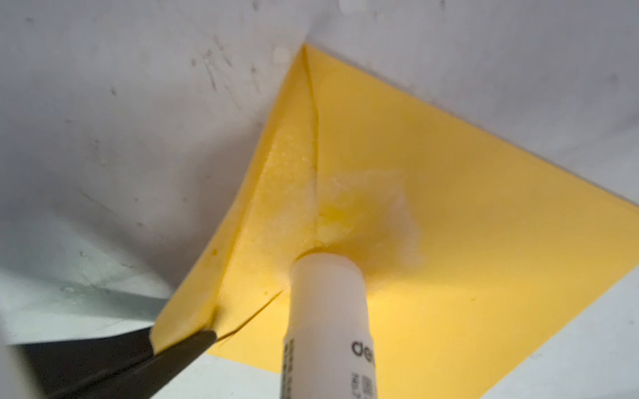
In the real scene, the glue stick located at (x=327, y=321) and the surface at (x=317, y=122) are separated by 4.6 centimetres, point to point.
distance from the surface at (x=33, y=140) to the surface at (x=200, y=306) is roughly 6.1 centimetres
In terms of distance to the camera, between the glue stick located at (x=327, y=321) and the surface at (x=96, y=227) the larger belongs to the surface at (x=96, y=227).
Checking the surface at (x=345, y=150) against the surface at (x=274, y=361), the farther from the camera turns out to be the surface at (x=274, y=361).
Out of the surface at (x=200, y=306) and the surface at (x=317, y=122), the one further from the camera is the surface at (x=200, y=306).
